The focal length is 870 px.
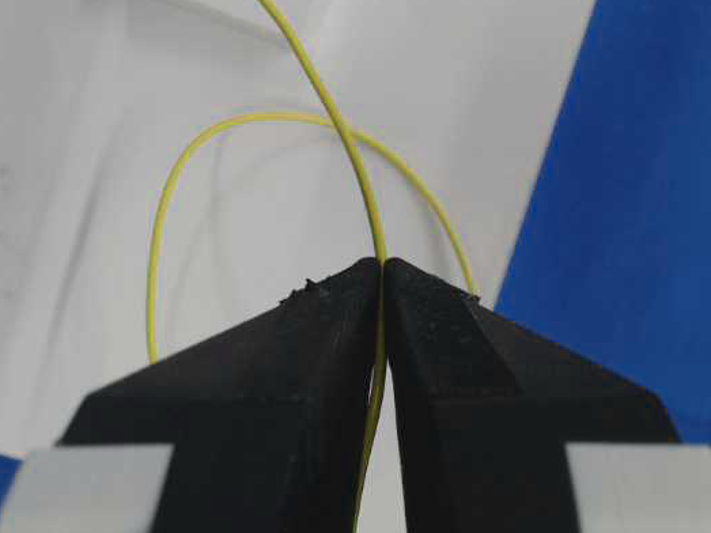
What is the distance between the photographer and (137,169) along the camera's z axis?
0.268 meters

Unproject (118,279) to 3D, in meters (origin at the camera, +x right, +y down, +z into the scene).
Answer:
(-0.073, 0.004, 0.269)

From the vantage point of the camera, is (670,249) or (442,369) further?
(670,249)

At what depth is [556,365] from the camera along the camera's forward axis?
91mm

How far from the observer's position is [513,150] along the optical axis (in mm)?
283

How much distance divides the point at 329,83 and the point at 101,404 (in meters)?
0.211

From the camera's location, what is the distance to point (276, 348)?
0.095 metres

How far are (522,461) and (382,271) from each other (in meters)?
0.089

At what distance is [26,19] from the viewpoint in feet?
0.864

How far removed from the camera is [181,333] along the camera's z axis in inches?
10.75

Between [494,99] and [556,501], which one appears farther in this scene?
[494,99]

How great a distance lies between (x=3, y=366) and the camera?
0.266 metres

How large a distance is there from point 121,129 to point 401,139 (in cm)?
8.8

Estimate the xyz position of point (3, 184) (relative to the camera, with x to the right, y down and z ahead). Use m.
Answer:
(-0.107, -0.025, 0.264)

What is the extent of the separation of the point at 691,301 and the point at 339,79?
143 millimetres

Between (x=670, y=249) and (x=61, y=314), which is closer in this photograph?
(x=61, y=314)

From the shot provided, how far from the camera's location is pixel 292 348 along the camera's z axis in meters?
0.095
